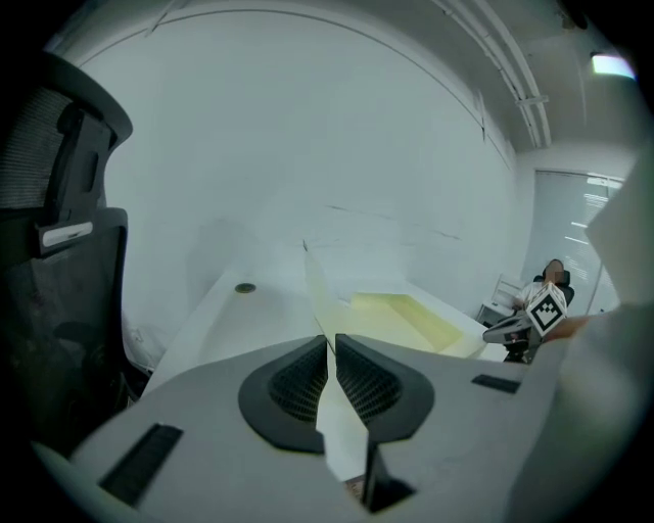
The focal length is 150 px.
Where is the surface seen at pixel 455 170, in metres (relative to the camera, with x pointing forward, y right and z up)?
(0.755, 0.815, 0.585)

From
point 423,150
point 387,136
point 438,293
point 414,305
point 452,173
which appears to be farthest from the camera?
point 438,293

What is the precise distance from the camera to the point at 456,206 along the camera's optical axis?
83.0cm

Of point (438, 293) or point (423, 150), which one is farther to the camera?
point (438, 293)

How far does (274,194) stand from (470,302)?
6.568 ft

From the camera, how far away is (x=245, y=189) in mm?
485

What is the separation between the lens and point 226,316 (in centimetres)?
33.8

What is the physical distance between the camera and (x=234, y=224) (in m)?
0.51

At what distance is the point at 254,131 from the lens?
43.3 cm

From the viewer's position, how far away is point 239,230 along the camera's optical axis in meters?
0.52

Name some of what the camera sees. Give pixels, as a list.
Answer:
- cover (314, 291)

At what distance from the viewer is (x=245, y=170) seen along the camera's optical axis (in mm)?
466

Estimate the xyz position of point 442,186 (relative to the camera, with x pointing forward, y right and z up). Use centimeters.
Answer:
(75.2, 67.7, 44.1)

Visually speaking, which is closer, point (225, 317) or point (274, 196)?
point (225, 317)

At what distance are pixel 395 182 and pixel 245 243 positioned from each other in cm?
70.9

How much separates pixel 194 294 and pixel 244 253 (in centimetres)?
28.7

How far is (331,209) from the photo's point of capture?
1.967ft

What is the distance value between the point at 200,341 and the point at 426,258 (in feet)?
3.48
